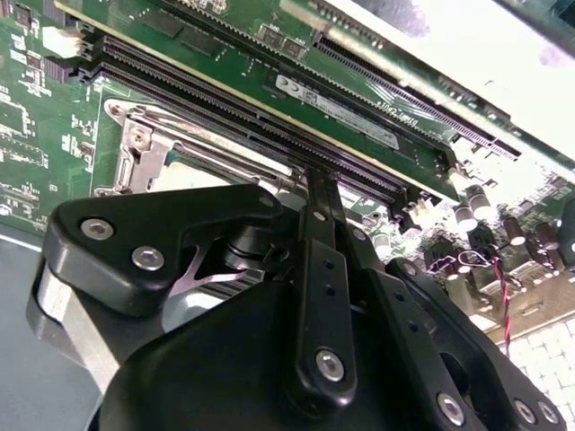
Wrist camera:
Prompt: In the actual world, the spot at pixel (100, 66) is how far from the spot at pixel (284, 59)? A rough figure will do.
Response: roughly 7 centimetres

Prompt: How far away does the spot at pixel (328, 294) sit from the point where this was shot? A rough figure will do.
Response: I'd say 8 centimetres.

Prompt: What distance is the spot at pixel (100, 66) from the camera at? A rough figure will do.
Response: Estimated at 13 centimetres.

